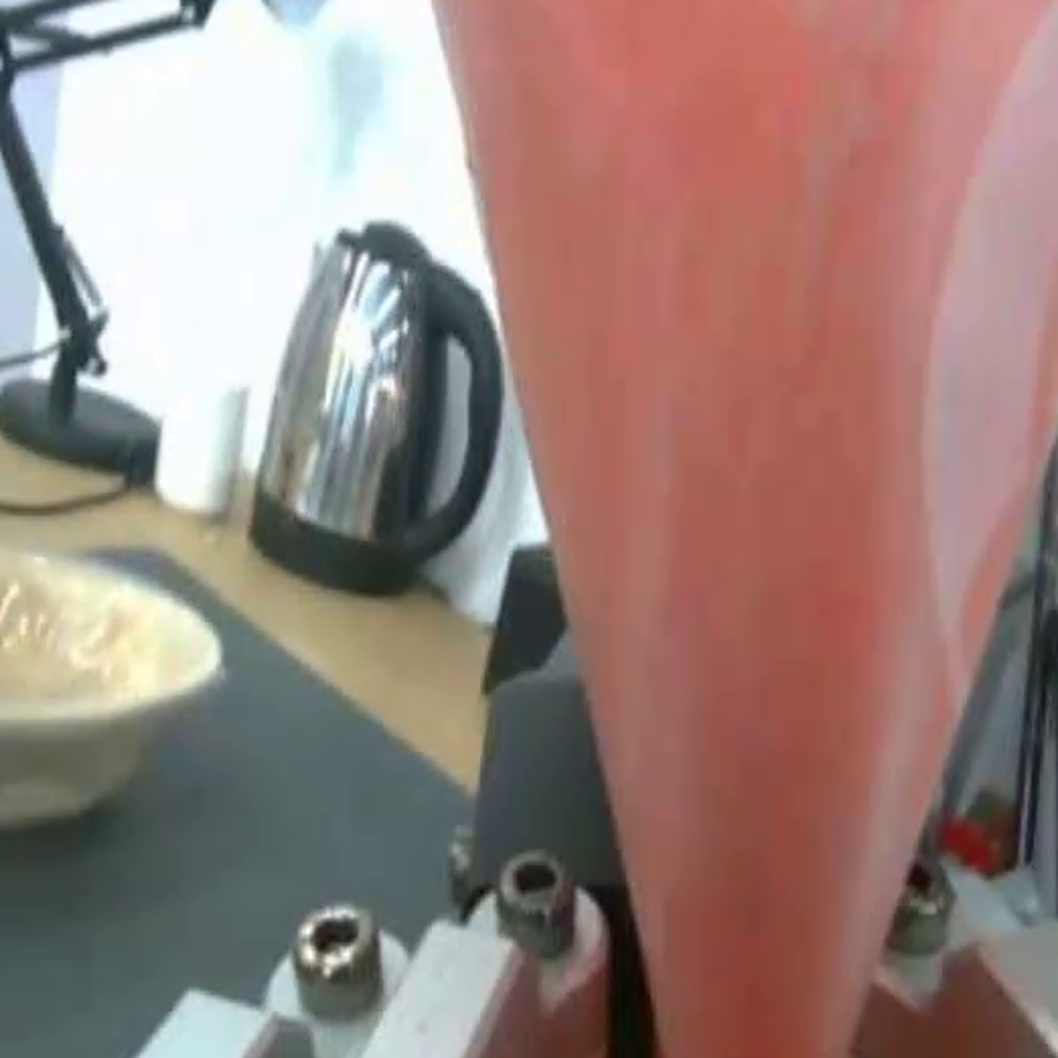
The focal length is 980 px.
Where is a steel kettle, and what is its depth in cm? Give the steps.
Position in the image: (345, 475)
Edges: (276, 386), (495, 435)
Span in the image = √((495 - 276)² + (435 - 386)²) = 224 px
Physical span ≈ 18.9 cm
Depth = focal length × physical span / span in the image = 980 × 18.9 / 224 = 82.7 cm
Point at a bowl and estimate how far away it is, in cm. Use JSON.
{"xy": [1, 663], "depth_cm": 49.4}
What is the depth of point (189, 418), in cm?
86.3
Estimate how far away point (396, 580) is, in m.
0.881
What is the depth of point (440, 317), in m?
0.834
